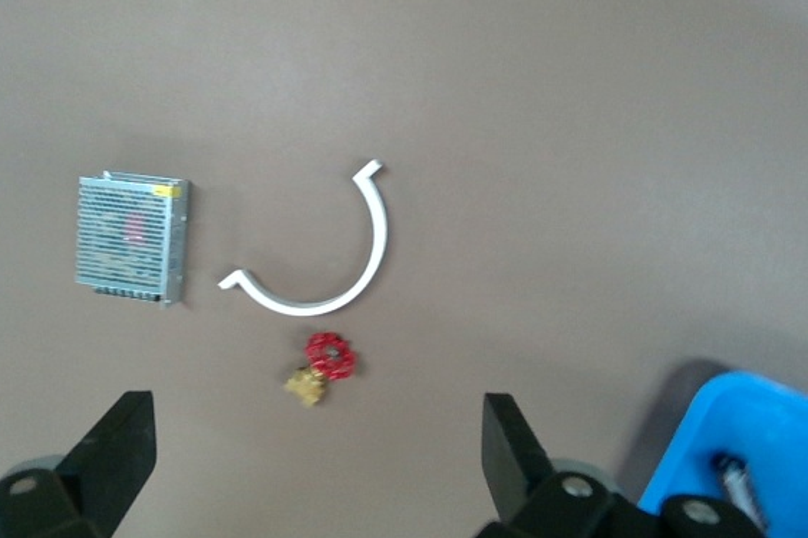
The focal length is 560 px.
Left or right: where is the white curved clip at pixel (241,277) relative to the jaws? left
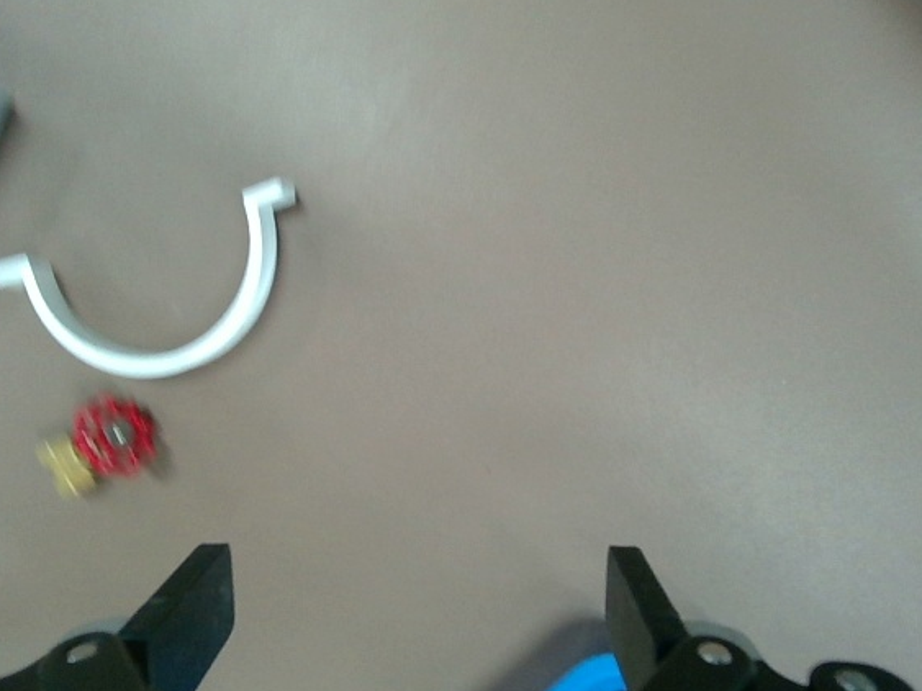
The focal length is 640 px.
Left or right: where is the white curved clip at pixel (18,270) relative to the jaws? left
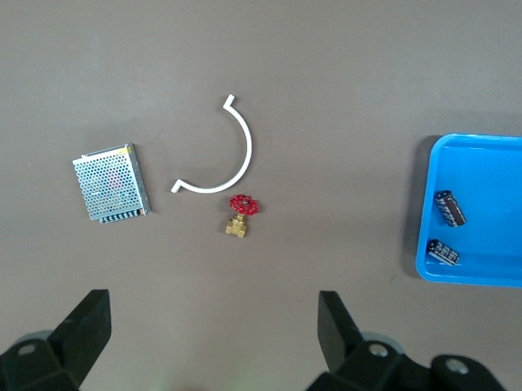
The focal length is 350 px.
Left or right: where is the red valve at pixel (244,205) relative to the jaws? right
